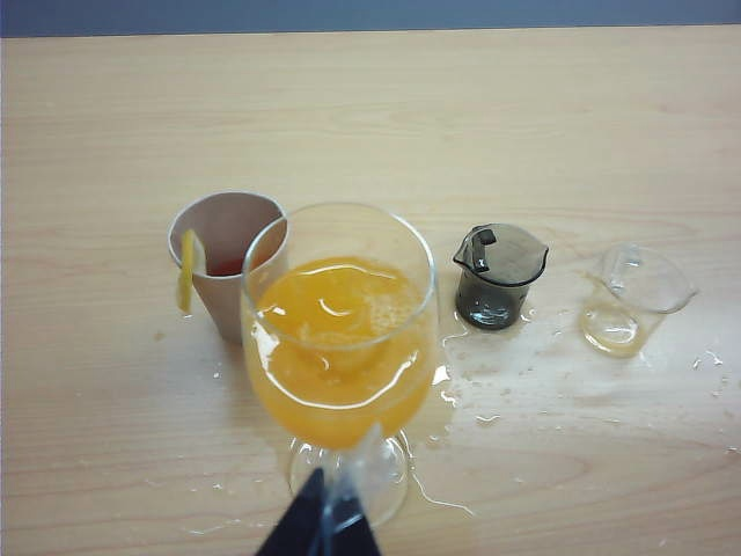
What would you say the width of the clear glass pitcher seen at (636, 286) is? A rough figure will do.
About 64 millimetres
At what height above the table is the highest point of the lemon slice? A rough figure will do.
About 107 millimetres
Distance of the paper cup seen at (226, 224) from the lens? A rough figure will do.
About 364 millimetres
